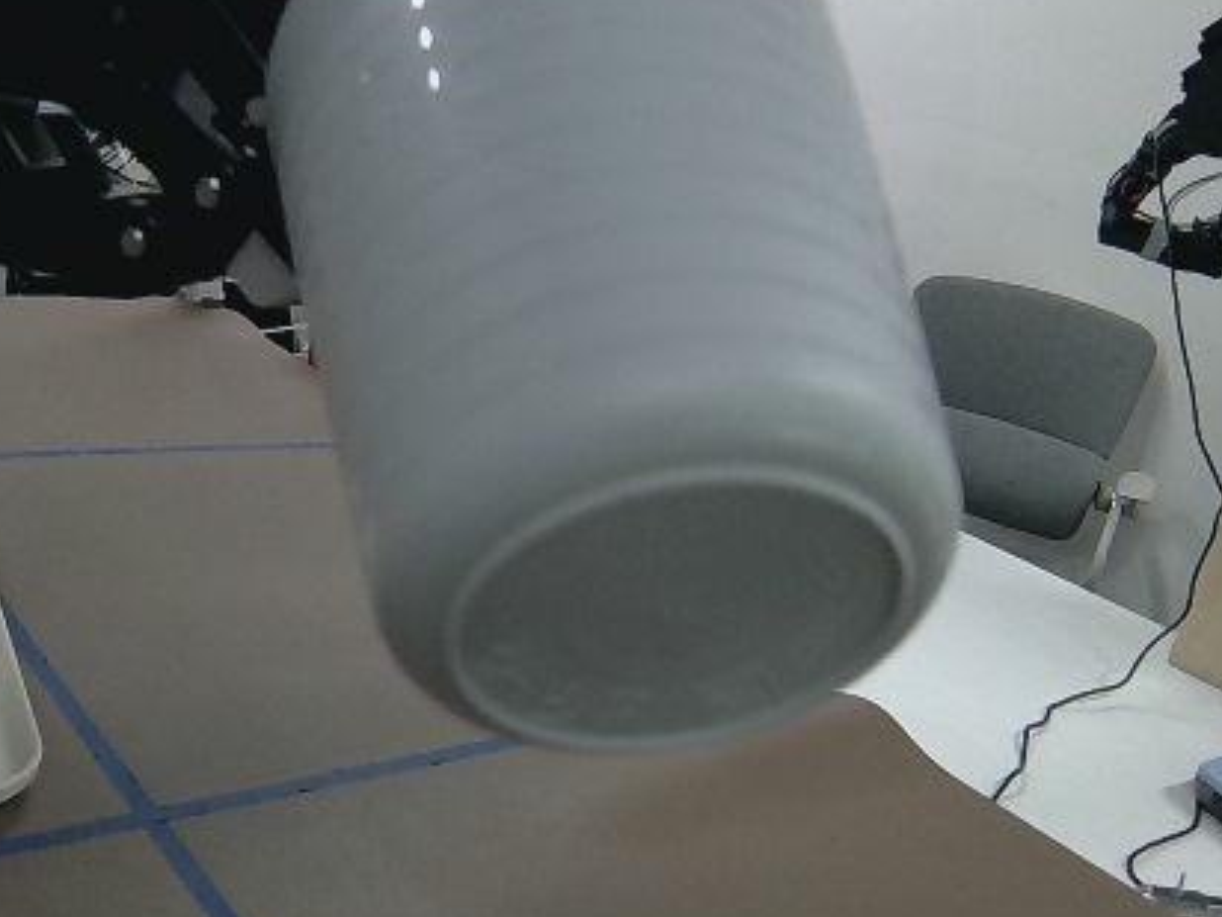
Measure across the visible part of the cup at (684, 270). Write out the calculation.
Real span ≈ 6.9 cm
Opposite edges: (323, 361), (887, 220)
Span in pixels = √((887 - 323)² + (361 - 220)²) = 581 px
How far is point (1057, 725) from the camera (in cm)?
105.0
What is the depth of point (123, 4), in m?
0.248
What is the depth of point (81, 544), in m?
0.781
